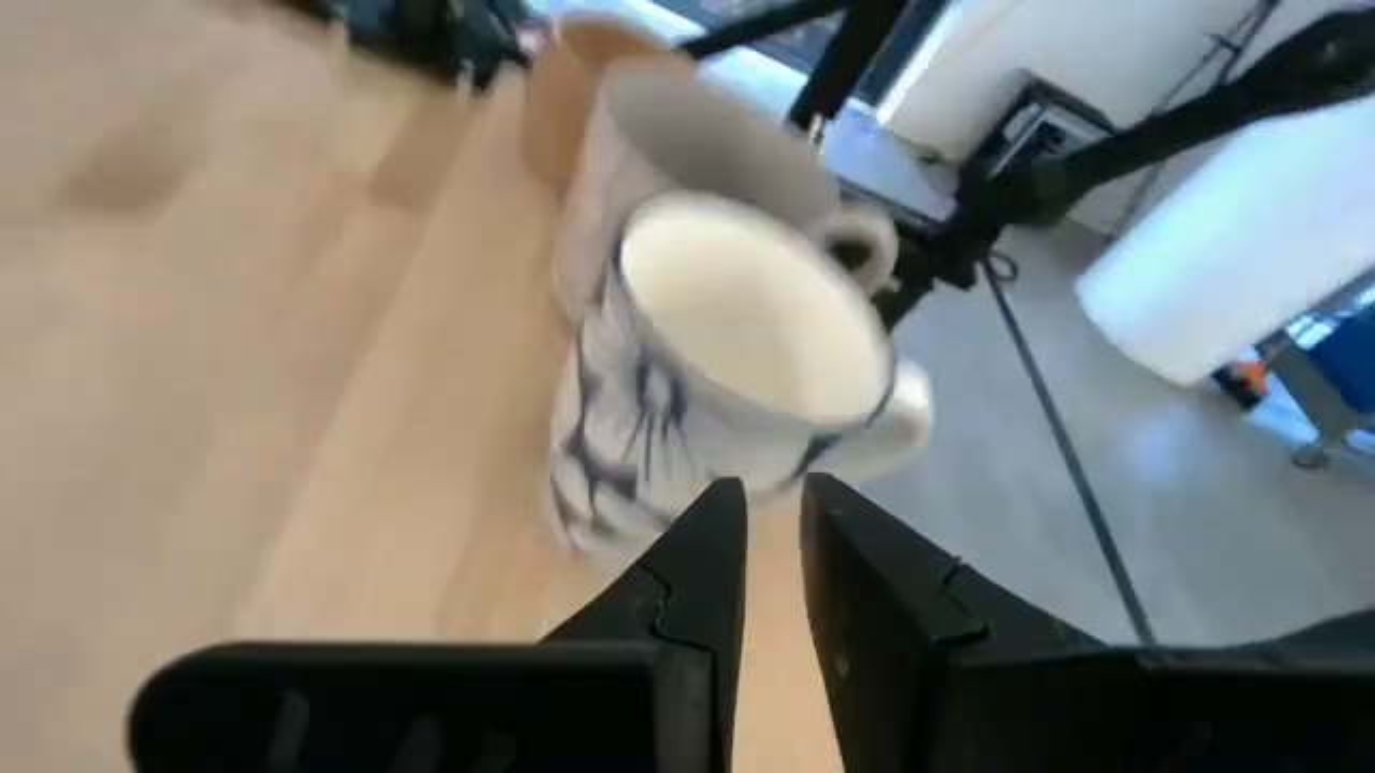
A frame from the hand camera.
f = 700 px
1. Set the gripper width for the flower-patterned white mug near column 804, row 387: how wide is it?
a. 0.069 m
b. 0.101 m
b
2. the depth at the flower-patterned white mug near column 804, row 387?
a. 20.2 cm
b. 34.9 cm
a
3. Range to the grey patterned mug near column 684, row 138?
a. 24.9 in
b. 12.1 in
b
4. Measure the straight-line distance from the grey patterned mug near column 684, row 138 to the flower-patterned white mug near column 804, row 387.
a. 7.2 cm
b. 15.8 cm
b
